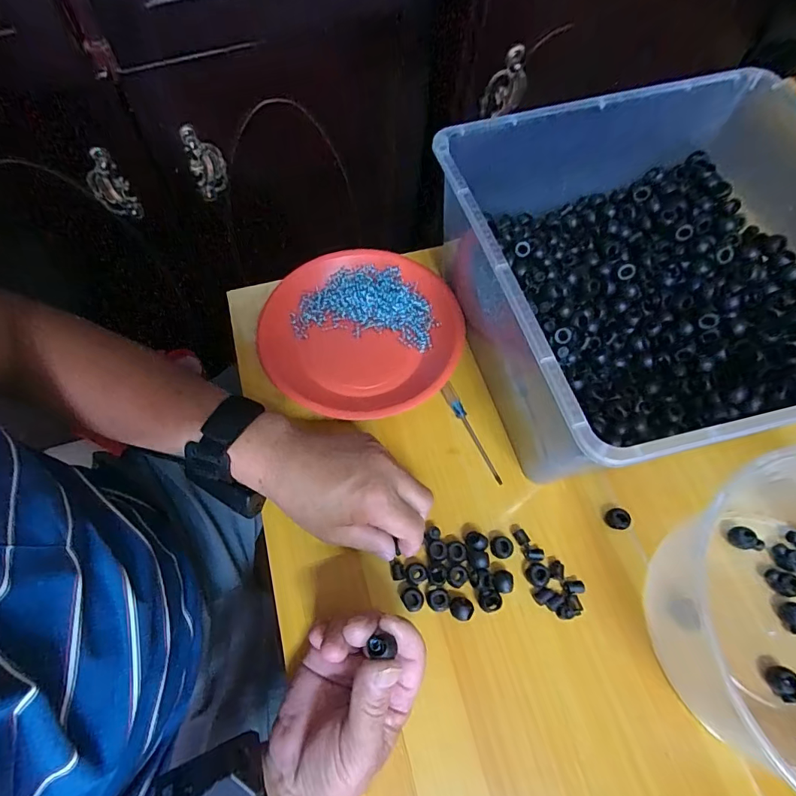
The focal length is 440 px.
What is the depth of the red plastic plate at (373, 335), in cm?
44.1
